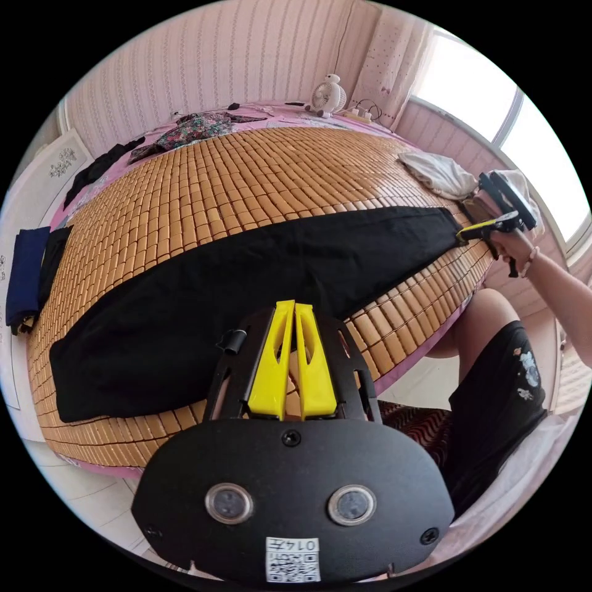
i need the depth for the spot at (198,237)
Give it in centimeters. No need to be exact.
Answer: 23 centimeters
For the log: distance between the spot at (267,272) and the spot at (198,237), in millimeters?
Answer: 131 millimeters
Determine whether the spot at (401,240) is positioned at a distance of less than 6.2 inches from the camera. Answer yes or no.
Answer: No
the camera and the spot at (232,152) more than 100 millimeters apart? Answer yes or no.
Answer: Yes
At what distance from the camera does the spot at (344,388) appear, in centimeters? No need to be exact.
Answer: 7 centimeters
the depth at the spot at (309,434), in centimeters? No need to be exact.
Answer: 5 centimeters
